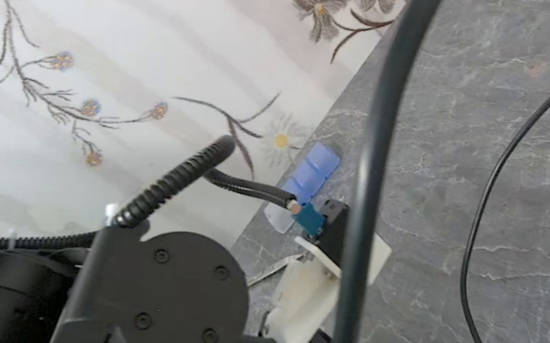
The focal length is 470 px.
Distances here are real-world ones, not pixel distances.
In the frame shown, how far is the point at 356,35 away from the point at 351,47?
0.77 inches

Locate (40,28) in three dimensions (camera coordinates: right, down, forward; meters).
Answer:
(-0.280, -0.165, 0.600)

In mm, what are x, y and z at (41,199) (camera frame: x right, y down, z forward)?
(-299, 30, 665)

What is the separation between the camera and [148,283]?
0.206m

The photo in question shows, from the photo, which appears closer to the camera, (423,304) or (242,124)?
(423,304)

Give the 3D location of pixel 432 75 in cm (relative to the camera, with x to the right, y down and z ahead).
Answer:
(18.8, -10.7, 53.3)

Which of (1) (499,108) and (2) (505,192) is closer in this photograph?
(2) (505,192)

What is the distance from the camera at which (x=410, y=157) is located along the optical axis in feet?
1.636

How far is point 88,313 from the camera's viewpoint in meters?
0.195

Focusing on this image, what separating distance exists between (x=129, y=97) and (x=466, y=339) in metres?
0.498

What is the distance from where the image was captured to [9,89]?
2.009 feet

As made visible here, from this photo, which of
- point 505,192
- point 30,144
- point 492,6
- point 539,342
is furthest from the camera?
point 30,144

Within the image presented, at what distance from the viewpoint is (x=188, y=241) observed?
0.220 meters

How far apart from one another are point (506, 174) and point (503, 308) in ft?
0.361

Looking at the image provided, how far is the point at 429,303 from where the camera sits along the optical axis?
1.295ft

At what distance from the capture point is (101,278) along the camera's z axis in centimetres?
20.1

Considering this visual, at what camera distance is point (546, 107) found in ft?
1.243

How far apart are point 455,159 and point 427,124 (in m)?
0.067

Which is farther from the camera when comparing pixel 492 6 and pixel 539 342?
pixel 492 6

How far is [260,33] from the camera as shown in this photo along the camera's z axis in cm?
68.0

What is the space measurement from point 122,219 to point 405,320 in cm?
28.0

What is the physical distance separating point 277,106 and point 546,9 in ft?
1.288

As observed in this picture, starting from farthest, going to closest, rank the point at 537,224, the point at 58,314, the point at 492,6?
1. the point at 492,6
2. the point at 537,224
3. the point at 58,314
